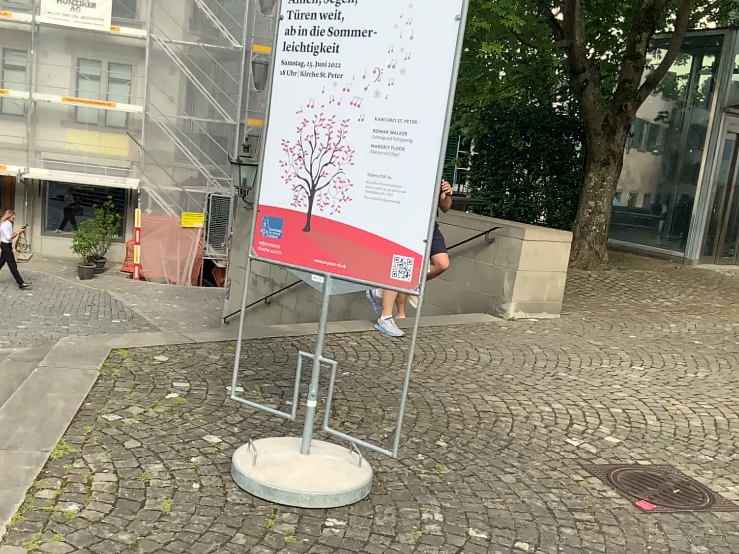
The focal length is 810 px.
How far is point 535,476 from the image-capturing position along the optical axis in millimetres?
3923

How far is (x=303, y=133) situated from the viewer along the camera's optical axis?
142 inches

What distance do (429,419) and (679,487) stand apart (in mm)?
1318

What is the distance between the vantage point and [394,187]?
3.36 metres

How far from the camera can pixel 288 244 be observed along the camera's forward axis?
12.0 ft

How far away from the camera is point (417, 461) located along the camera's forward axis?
3.90 meters

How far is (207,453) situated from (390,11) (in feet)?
6.79

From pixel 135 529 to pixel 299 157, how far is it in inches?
67.5

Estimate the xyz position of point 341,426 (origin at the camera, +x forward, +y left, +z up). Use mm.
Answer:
(4196, 147, -777)

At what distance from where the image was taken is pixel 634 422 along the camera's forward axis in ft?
16.0

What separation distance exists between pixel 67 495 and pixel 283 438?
1.07 m

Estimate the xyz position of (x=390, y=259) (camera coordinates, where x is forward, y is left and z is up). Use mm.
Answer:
(3398, -88, 73)

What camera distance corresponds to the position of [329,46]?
3.51 metres

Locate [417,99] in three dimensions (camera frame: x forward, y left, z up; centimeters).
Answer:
(328, -19, 71)

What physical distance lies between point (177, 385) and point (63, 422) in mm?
908

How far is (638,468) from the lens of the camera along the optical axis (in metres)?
4.20

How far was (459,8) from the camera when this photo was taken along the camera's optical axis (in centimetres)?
321
